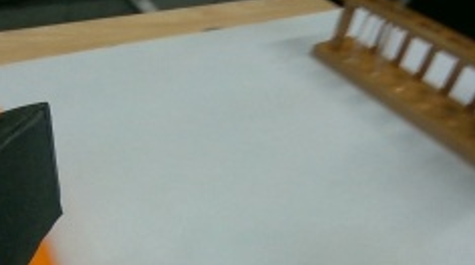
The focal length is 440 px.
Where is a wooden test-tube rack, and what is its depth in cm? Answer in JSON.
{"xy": [445, 117], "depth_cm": 41.4}
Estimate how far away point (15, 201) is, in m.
0.07
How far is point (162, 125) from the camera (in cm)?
35.5
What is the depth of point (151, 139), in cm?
34.0
